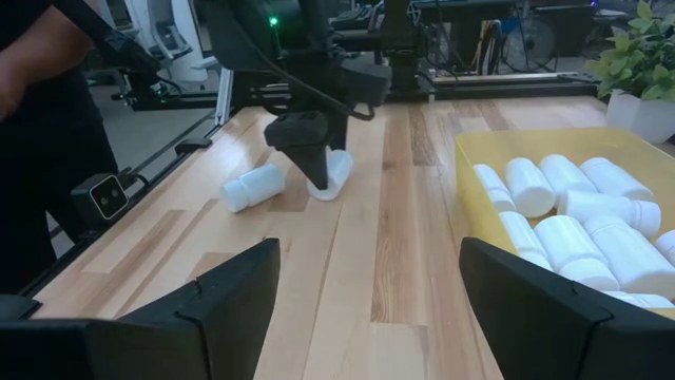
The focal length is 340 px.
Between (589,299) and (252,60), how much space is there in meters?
0.28

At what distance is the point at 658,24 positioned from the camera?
0.42 meters

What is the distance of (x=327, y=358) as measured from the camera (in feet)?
0.81

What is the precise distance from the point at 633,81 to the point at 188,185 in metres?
0.62

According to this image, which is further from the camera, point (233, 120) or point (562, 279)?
point (233, 120)

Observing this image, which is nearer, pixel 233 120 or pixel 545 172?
pixel 545 172

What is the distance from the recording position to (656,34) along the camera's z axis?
42.8 cm

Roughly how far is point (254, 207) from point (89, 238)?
187 mm

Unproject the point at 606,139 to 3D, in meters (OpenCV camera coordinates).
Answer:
(0.298, -0.058, 0.377)

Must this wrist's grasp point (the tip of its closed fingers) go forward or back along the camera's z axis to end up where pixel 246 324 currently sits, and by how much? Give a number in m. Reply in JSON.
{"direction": "back", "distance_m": 0.031}

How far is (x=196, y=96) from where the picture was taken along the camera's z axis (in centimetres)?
84.8

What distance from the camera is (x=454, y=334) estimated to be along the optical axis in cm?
25.5

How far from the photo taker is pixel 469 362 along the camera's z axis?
236mm

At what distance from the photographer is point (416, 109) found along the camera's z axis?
0.67 m

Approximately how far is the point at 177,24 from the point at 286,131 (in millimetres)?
3897

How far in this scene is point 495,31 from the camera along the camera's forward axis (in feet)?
4.59

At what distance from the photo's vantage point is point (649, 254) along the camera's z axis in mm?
257

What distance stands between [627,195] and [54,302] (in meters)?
0.55

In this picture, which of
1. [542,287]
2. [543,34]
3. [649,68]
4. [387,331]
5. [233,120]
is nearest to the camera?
[542,287]

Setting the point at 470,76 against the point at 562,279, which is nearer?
the point at 562,279

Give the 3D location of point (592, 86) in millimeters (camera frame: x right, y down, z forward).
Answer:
(497, -207, 664)

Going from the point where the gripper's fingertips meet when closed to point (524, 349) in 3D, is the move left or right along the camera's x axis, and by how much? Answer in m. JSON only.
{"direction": "right", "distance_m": 0.030}

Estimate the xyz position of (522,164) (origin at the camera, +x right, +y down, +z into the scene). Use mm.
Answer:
(206, -31, 382)

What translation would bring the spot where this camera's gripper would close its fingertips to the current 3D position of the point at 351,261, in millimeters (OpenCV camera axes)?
(2, 48, 220)

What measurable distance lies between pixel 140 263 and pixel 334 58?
0.937ft

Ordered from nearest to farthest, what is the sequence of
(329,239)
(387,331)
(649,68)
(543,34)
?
(387,331), (329,239), (649,68), (543,34)

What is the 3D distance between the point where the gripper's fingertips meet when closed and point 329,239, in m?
0.25
